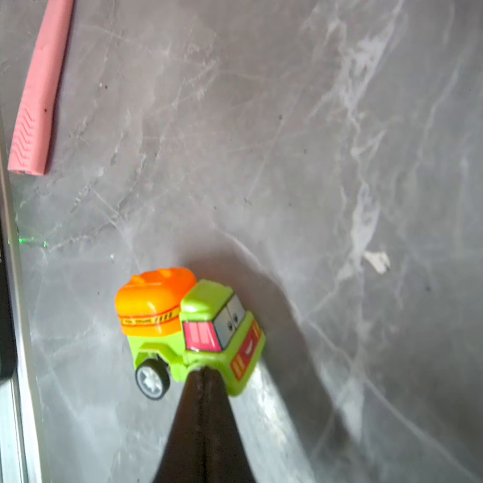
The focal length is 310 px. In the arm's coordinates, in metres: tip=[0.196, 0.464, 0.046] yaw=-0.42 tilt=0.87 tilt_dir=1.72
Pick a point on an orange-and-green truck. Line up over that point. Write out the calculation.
Orange-and-green truck: at (187, 324)
Where the gripper would land: (244, 363)
Offset right in the image ≈ -0.005 m
Offset up in the image ≈ 0.016 m
Image right, in the arm's axes = (cos(yaw), sin(yaw)) = (cos(-0.42), sin(-0.42)) = (0.913, -0.408)
Image up, in the arm's axes = (-sin(yaw), cos(yaw)) = (0.408, 0.913)
Move = offset right × image right + offset up × image up = -0.005 × (0.913, -0.408) + 0.016 × (0.408, 0.913) = (0.002, 0.017) m
Target = tip + move = (0.196, 0.464) + (0.002, 0.017) = (0.198, 0.481) m
Length of the move = √(0.002² + 0.017²) = 0.017 m
Lined up before the move (within 0.02 m)? 0.017 < 0.02, so yes
